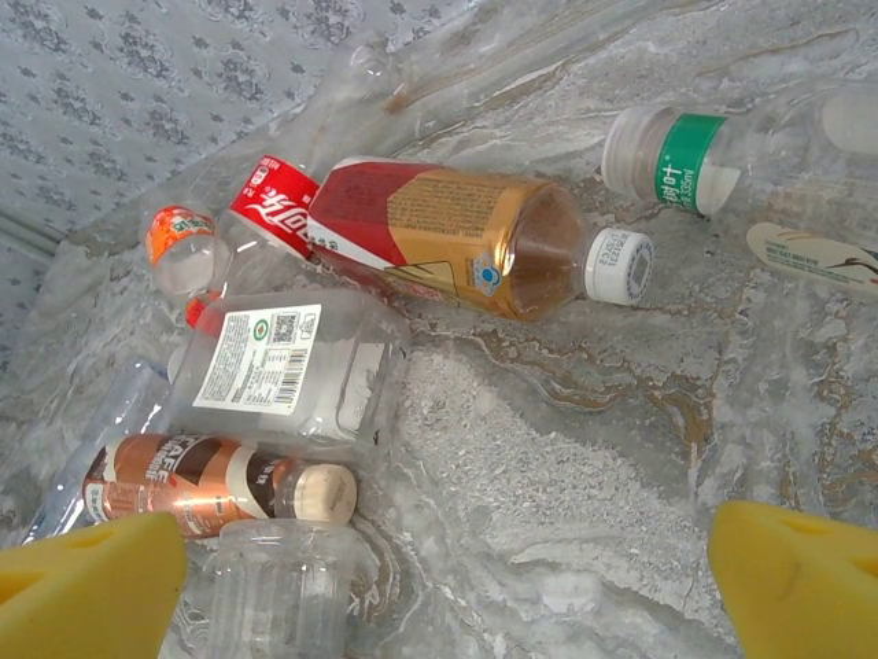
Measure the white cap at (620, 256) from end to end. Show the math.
Physical size ≈ 2.8 cm
Edges: (612, 302), (625, 231)
Size in the image = √((625 − 612)² + (302 − 231)²) = 72 px
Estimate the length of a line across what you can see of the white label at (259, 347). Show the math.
Physical size ≈ 5.8 cm
Edges: (242, 411), (271, 309)
Size in the image = √((271 − 242)² + (411 − 309)²) = 106 px
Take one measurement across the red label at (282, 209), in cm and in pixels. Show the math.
Physical size ≈ 4.5 cm
Edges: (268, 232), (305, 176)
Size in the image = √((305 − 268)² + (232 − 176)²) = 67 px
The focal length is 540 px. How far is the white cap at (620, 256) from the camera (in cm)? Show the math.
Depth = focal length × physical size ÷ size in the image = 540 × 2.8 ÷ 72 = 21.0 cm
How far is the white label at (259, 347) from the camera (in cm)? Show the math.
Depth = focal length × physical size ÷ size in the image = 540 × 5.8 ÷ 106 = 29.5 cm
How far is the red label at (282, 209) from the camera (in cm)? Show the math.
Depth = focal length × physical size ÷ size in the image = 540 × 4.5 ÷ 67 = 36.3 cm
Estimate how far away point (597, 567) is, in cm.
21.0
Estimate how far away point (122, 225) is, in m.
0.615
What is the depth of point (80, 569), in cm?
7.0
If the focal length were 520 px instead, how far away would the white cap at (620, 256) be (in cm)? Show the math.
Depth = focal length × physical size ÷ size in the image = 520 × 2.8 ÷ 72 = 20.2 cm
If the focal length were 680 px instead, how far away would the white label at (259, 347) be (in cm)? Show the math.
Depth = focal length × physical size ÷ size in the image = 680 × 5.8 ÷ 106 = 37.2 cm
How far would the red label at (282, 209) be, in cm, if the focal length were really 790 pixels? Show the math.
Depth = focal length × physical size ÷ size in the image = 790 × 4.5 ÷ 67 = 53.1 cm
